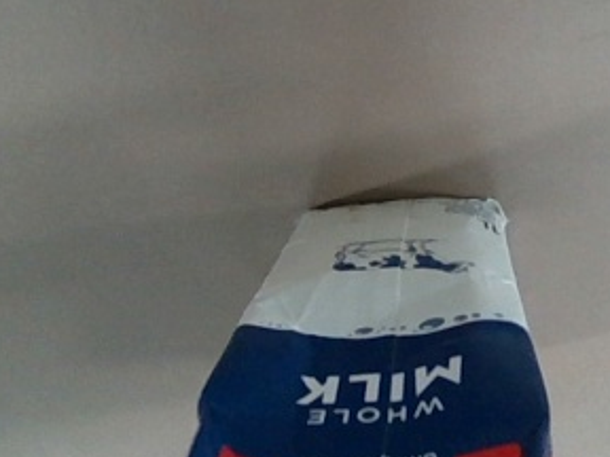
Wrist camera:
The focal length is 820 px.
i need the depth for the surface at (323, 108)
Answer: Around 27.6 centimeters.
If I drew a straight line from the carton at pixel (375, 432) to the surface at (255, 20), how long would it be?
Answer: Best guess: 14.8 centimeters.
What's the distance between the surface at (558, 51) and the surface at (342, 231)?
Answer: Approximately 9.2 centimeters.
